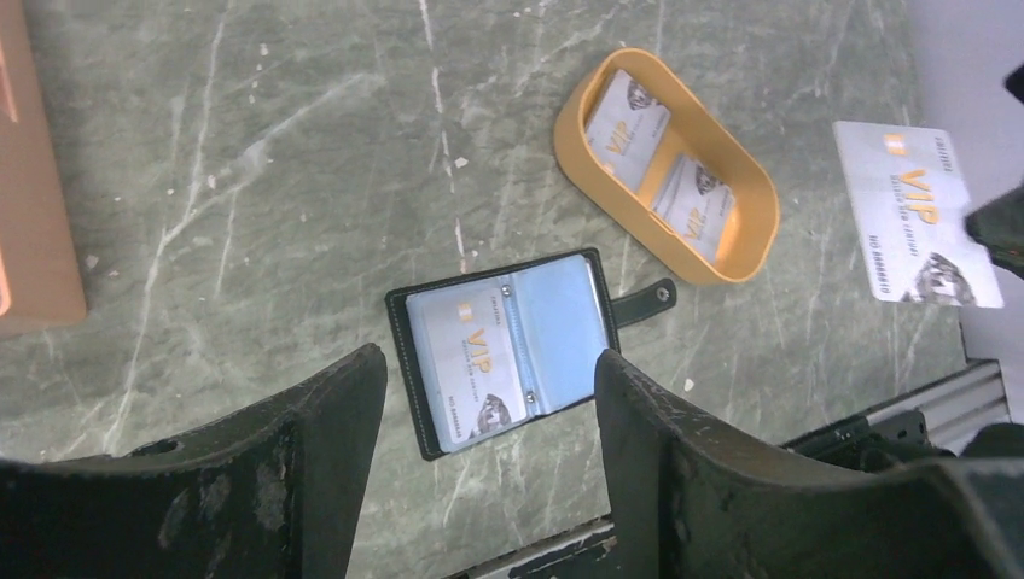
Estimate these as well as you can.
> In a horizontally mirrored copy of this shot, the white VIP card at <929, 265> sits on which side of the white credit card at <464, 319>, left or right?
Left
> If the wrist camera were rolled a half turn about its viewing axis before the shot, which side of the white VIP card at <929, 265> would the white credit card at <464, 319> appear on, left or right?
Right
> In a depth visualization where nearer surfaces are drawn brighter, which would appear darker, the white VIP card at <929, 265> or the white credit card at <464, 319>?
The white credit card
